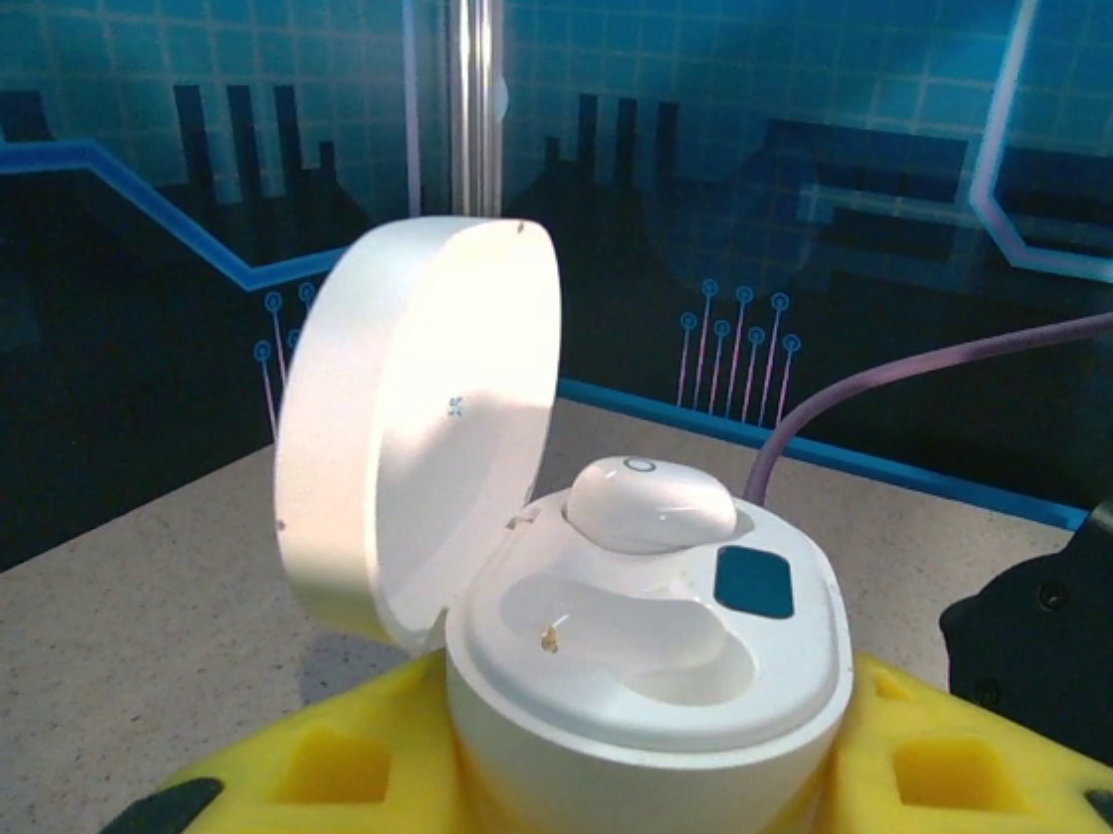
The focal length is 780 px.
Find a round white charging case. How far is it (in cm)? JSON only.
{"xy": [648, 777], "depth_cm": 5.8}
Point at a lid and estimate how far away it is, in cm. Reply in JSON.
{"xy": [423, 379], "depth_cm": 7.8}
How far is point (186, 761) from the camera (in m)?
0.383
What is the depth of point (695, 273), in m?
0.784
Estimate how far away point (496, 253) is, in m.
0.084
